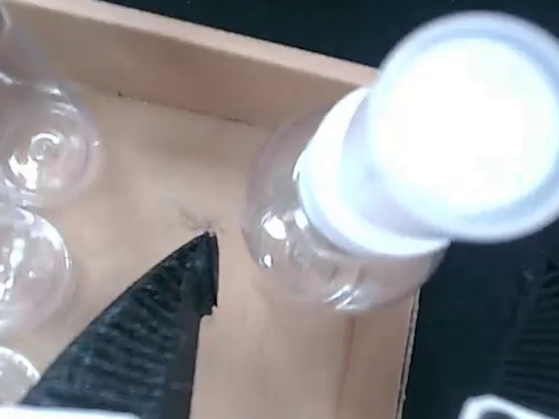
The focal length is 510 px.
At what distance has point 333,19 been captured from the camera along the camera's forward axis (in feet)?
0.638

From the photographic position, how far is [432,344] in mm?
177

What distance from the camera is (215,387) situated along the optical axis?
17.2 centimetres

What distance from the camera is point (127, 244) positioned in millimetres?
177

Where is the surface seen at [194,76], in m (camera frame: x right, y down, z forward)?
(-0.026, -0.041, 0.158)

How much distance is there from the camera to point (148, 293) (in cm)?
10.8

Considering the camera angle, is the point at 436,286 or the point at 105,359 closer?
the point at 105,359

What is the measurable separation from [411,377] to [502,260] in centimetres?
5.2

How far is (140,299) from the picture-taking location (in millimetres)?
106

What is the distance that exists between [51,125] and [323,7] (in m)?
0.109

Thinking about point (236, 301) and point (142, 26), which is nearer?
point (142, 26)

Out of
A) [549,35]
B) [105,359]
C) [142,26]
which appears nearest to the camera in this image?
[105,359]

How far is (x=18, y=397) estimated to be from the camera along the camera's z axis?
0.548 ft

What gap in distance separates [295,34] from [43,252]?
11.9 centimetres

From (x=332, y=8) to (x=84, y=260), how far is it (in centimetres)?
12.9

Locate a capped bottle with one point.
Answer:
(468, 123)

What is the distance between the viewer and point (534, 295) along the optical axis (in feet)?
0.336

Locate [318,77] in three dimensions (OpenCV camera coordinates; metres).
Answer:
(0.011, -0.037, 0.145)
